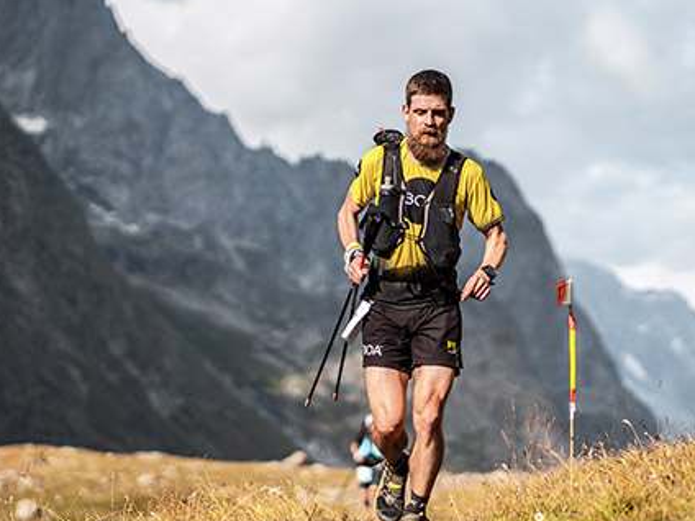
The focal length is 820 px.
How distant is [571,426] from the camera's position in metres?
6.18

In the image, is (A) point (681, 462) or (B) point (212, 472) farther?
(B) point (212, 472)

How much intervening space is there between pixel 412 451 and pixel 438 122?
2.44 metres

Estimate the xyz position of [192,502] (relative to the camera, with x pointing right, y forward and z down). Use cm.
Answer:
(-115, 621, 181)

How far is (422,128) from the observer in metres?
5.99

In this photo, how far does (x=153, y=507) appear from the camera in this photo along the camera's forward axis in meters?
7.30

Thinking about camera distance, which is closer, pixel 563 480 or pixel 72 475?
pixel 563 480

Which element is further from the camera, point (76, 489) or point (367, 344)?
point (76, 489)

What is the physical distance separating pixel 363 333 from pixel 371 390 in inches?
18.1

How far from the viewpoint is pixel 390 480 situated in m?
6.17

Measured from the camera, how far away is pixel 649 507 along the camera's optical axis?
427 centimetres

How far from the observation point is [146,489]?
12.7 meters

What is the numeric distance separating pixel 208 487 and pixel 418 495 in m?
1.65

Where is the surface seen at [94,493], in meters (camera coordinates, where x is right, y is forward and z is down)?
(-3.81, 12.65, 3.53)

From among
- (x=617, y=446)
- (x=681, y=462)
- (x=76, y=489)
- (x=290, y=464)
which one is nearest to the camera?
(x=681, y=462)

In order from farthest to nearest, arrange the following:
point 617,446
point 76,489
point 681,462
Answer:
point 76,489, point 617,446, point 681,462

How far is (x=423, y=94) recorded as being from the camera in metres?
6.06

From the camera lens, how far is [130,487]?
12990 millimetres

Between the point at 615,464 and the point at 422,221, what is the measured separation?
217 centimetres

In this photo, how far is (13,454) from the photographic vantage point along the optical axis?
51.7ft

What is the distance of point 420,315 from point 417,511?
1.39 metres

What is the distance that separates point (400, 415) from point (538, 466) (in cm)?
156

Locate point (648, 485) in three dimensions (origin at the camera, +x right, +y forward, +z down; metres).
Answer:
(1.74, 4.63, 1.31)
